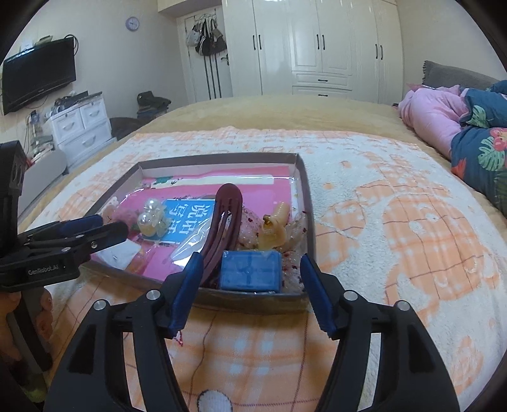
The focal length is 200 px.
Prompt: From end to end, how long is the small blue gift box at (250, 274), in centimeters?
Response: 4.3 centimeters

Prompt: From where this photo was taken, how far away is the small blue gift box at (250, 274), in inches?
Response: 5.0 inches

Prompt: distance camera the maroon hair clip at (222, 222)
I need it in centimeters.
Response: 18.1 centimeters

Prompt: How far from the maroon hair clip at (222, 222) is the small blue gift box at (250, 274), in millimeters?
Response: 68 millimeters

